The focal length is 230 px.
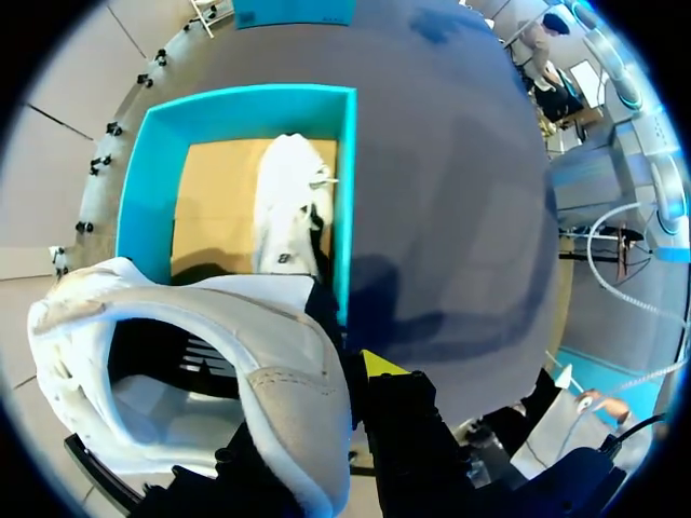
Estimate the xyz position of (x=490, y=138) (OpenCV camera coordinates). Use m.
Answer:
(0.349, -0.299, 0.398)

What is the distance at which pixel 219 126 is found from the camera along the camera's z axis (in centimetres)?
27.3

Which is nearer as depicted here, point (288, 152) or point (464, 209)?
point (288, 152)

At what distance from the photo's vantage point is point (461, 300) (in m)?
0.396

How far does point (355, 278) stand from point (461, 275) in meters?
0.206

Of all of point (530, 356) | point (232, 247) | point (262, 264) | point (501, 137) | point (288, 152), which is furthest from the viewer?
point (530, 356)

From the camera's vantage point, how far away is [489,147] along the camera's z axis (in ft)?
1.305

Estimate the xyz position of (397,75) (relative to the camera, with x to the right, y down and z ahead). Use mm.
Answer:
(119, -418, 364)

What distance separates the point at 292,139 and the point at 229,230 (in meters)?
0.172

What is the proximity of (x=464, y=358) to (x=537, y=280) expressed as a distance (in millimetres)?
291

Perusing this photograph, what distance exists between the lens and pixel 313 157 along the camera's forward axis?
0.279 metres

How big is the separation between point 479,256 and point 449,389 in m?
0.289

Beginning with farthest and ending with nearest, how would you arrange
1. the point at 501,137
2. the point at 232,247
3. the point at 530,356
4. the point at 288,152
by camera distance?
the point at 530,356
the point at 501,137
the point at 232,247
the point at 288,152

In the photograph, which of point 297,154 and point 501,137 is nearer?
point 297,154

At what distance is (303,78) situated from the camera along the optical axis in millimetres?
339

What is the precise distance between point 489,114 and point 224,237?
26.03 inches

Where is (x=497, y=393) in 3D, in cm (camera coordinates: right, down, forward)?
(40.5, 34.0, 43.0)

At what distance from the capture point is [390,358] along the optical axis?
0.379 m

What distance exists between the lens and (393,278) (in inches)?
14.75

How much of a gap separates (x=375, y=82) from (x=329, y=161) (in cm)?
22.4

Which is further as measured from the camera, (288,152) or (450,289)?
(450,289)

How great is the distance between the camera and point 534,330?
17.28 inches

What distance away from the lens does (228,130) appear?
287 millimetres
